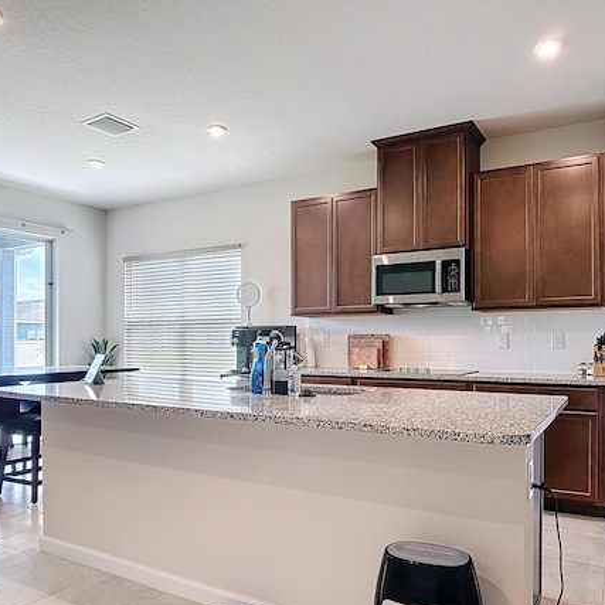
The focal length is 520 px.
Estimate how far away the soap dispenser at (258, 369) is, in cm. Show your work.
Edges: (260, 338), (256, 394)
Real size ~ 27.2 cm
Apparent size = sqrt((260 - 256)**2 + (394 - 338)**2) = 56 px
Distance = focal length * real size / apparent size = 520 * 27.2 / 56 = 252.6 cm
